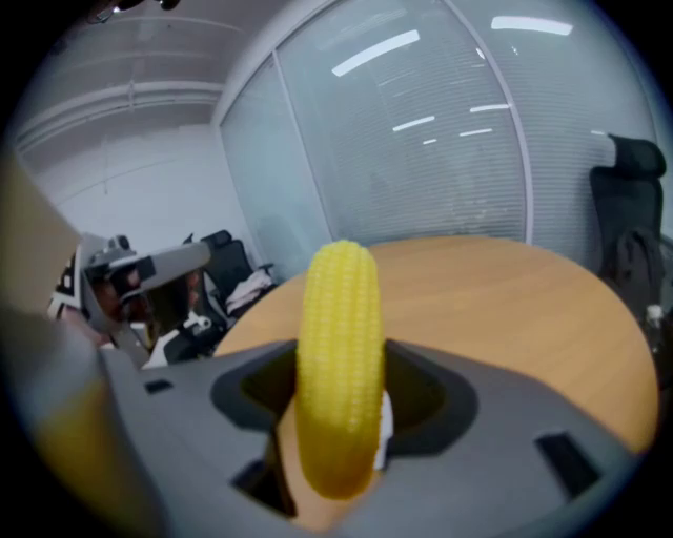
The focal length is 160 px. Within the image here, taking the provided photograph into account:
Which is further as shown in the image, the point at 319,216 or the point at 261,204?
the point at 261,204

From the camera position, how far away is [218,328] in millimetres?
1061

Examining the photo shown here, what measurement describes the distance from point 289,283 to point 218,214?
1.54 meters

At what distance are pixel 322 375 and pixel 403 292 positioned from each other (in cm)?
32.1

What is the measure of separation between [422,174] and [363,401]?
31.46 inches

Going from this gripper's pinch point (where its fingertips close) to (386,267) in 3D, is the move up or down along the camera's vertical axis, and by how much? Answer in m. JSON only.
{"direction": "up", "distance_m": 0.042}

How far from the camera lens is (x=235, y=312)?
3.817 feet

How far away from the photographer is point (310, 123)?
0.75 meters

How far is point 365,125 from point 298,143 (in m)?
0.47

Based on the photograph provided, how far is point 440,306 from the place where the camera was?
26.8 cm

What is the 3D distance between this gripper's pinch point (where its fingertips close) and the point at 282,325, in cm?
29.8

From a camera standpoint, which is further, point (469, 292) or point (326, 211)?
point (326, 211)

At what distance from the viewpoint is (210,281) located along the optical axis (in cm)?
140.0

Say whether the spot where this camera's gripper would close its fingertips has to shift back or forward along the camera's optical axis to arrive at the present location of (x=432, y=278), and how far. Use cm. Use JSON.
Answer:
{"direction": "forward", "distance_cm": 25.6}

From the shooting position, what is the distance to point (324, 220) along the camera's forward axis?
1016mm

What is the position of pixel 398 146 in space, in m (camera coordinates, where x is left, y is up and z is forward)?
(-0.265, 0.537, 0.601)

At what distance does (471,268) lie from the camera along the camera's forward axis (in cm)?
34.1

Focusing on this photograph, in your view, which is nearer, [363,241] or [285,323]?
[285,323]

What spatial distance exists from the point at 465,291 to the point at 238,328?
0.57 m

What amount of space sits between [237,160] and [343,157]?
124.7 cm

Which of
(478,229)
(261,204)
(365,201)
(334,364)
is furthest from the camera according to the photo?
(261,204)

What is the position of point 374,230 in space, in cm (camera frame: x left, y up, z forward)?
(-19.6, 18.7, 86.1)

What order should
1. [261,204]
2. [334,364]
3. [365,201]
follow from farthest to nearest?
[261,204], [365,201], [334,364]

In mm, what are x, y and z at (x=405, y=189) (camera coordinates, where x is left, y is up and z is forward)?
(-309, 352, 676)

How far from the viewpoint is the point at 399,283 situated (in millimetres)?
395

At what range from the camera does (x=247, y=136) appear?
3.424ft

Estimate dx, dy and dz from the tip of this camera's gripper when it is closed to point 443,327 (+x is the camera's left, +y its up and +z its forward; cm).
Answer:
(-17.7, -5.1, 11.6)
